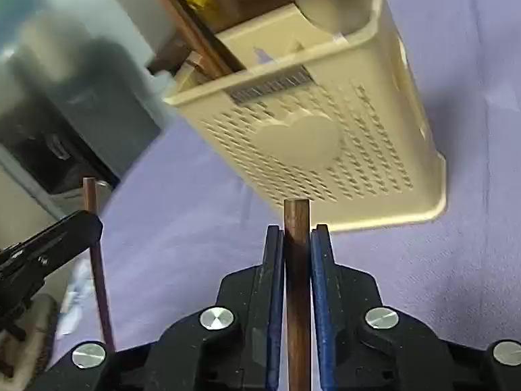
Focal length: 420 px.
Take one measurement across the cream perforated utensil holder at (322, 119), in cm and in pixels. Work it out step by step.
True size ≈ 16.3 cm
Edges: (263, 15), (340, 229)
Size in pixels = sqrt((340 - 263)^2 + (229 - 15)^2) = 227 px
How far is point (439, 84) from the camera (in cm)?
36.9
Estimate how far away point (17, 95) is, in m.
0.836
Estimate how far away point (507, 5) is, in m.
0.399
